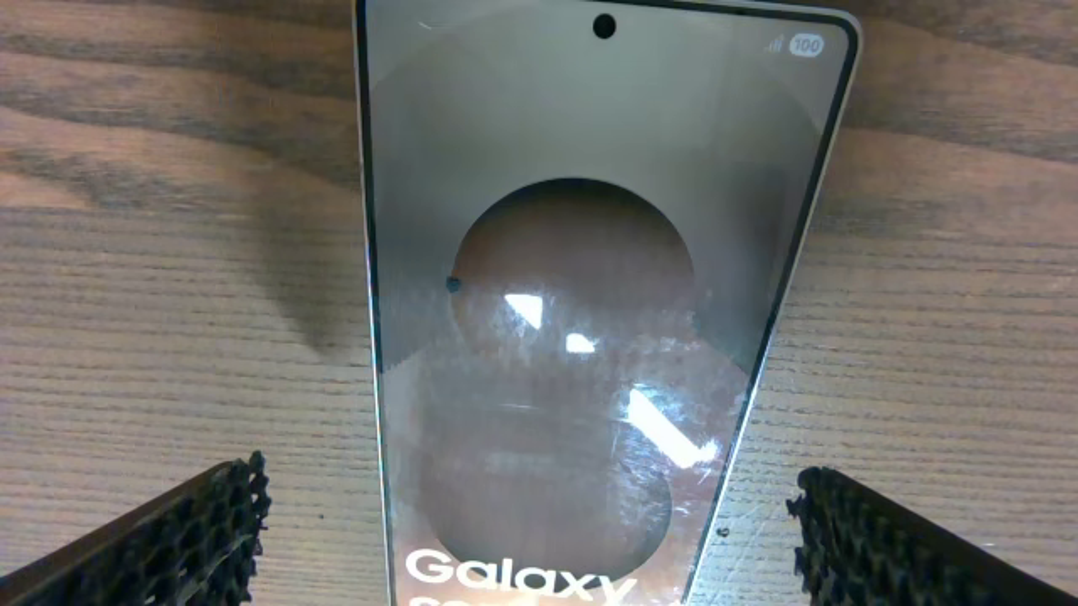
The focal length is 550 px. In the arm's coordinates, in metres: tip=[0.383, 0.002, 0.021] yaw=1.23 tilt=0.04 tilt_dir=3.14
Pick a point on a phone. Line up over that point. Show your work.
Phone: pixel (600, 133)
Going straight down, the gripper lands at: (540, 409)
Offset right in the picture ≈ 0.009 m
Offset up in the picture ≈ 0.057 m
Picture right, in the arm's axes = (cos(yaw), sin(yaw)) = (cos(1.23), sin(1.23)) = (0.334, 0.942)
Picture up, in the arm's axes = (-sin(yaw), cos(yaw)) = (-0.942, 0.334)
Move = offset right × picture right + offset up × picture up = 0.009 × (0.334, 0.942) + 0.057 × (-0.942, 0.334) = (-0.051, 0.028) m
Goal = tip + move = (0.383, 0.002) + (-0.051, 0.028) = (0.332, 0.030) m
Length of the move = √((-0.051)² + 0.028²) = 0.058 m
Lined up already (within 0.02 m)? 0.058 ≥ 0.02, so no
